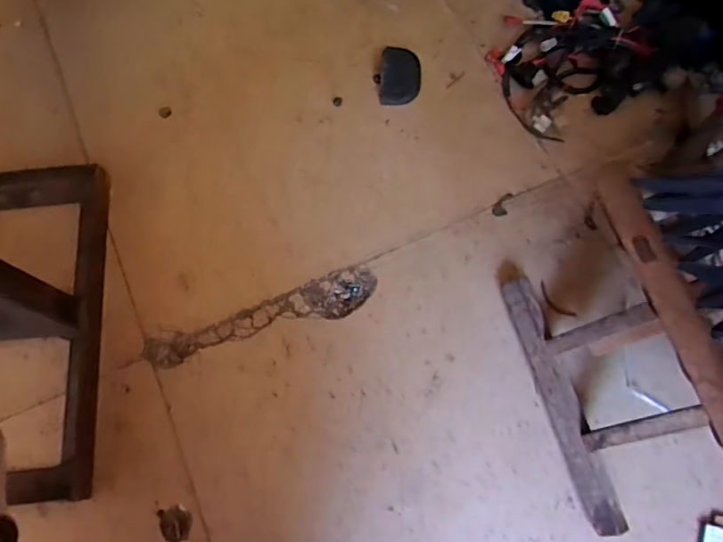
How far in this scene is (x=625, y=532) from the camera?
0.59m

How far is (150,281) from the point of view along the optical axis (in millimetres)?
703

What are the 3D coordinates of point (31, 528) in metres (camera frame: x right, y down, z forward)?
(-0.372, 0.290, 0.600)

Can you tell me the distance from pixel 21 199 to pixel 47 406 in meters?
0.29

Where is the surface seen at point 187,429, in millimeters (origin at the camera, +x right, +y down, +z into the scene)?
(-208, 189, 636)

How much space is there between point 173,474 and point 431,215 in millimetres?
457

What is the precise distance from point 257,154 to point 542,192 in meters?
0.41

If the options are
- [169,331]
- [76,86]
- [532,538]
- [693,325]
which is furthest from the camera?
[76,86]

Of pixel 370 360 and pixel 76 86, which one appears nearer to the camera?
pixel 370 360

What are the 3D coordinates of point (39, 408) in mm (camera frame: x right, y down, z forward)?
(-399, 171, 659)

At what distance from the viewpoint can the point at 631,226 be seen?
387mm

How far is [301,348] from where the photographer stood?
67.1cm

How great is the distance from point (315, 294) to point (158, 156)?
1.025 feet

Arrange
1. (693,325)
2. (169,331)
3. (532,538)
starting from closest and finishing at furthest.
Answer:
(693,325)
(532,538)
(169,331)

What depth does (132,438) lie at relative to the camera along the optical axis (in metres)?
0.64

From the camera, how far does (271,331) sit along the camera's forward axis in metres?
0.68

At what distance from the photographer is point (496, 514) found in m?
0.60

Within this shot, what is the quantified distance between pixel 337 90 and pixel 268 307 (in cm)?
34.6

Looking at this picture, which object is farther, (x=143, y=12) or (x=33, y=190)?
(x=143, y=12)

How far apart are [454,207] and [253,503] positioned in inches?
17.69

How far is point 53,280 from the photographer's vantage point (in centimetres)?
69.4

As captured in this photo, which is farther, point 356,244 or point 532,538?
point 356,244

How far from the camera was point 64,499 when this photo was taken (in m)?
0.61
